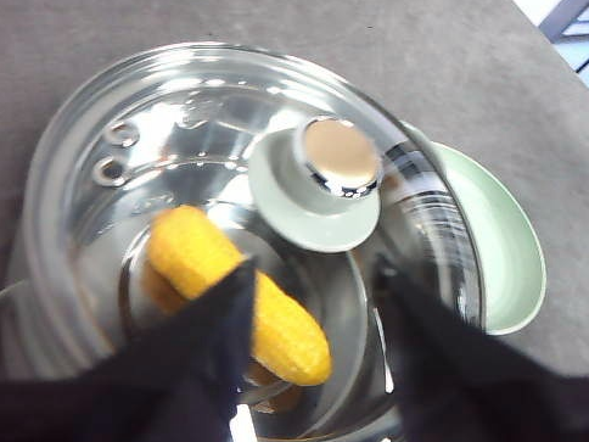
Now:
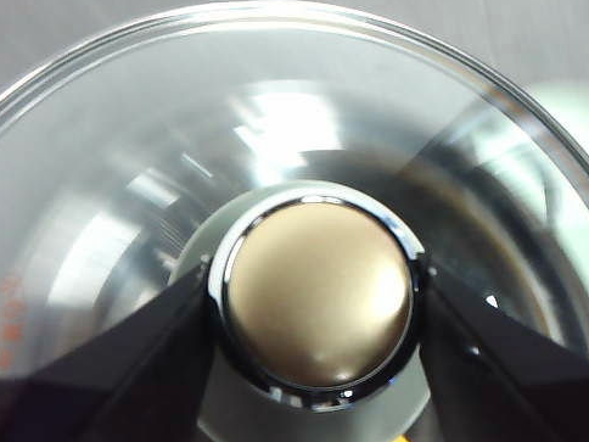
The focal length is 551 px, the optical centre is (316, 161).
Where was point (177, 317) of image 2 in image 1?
on the gripper
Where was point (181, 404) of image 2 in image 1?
on the gripper
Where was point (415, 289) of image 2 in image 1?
on the gripper
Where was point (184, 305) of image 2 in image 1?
on the gripper
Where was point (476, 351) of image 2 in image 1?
on the gripper
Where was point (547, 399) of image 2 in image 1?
on the gripper
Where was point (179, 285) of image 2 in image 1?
on the gripper
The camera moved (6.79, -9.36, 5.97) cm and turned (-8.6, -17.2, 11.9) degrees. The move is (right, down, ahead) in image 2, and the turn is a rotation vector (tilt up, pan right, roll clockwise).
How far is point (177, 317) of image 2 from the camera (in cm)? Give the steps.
Same point in image 1: it moves with the camera, so can't triangulate
Estimated depth ≈ 9.9 cm
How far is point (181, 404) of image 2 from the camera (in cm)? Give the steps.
Same point in image 1: it moves with the camera, so can't triangulate
Estimated depth ≈ 10.0 cm
